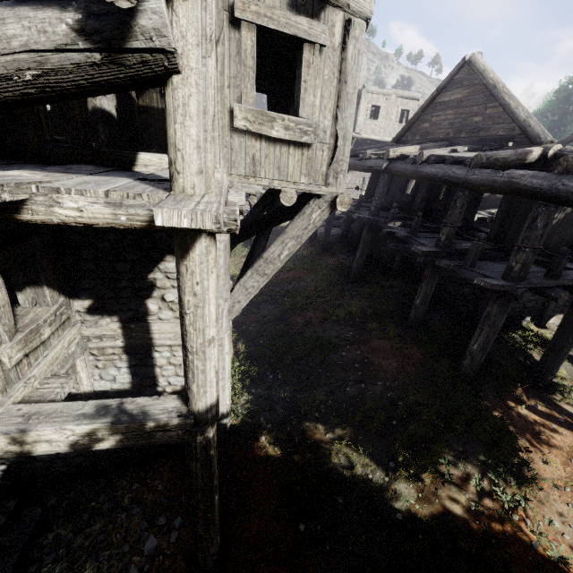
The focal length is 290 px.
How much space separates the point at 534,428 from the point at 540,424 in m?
0.30

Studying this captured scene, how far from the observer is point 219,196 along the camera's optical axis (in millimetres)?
2633

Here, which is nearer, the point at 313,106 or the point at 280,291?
the point at 313,106

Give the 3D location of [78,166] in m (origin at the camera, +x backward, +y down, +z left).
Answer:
(-3.68, -1.54, 2.68)

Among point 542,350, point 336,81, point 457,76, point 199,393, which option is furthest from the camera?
point 457,76

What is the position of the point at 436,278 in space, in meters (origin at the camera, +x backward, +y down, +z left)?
(-9.05, -0.24, -4.74)

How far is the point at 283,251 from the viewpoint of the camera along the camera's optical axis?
17.8 feet

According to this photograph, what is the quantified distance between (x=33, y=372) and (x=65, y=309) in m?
1.08

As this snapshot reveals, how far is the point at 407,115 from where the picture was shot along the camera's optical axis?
21312mm

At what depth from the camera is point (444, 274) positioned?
11.2 metres

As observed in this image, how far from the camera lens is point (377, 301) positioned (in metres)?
11.5

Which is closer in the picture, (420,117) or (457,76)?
(457,76)

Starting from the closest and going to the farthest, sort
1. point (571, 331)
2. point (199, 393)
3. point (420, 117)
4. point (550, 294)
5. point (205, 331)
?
point (205, 331)
point (199, 393)
point (550, 294)
point (571, 331)
point (420, 117)

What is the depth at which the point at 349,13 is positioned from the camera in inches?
163

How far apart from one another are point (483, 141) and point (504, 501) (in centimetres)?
1083

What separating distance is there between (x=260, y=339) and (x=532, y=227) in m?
8.16

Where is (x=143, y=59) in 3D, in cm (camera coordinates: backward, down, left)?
(-210, -166, 105)

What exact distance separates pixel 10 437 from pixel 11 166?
3.10 metres

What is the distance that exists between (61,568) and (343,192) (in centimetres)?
854

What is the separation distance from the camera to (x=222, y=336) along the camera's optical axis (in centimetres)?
580

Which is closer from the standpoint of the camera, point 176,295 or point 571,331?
point 176,295

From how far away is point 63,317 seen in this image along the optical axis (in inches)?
180

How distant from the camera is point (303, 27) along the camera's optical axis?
13.2 ft
